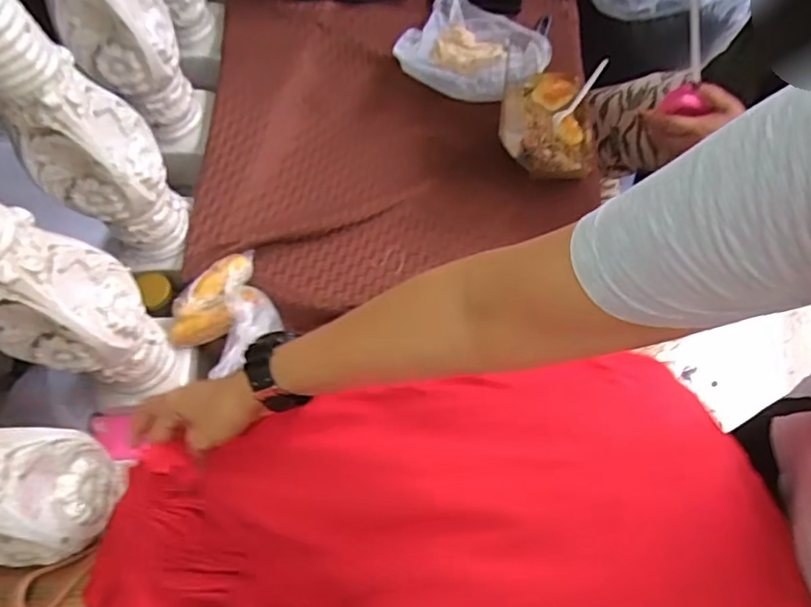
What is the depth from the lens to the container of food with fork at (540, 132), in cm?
91.9
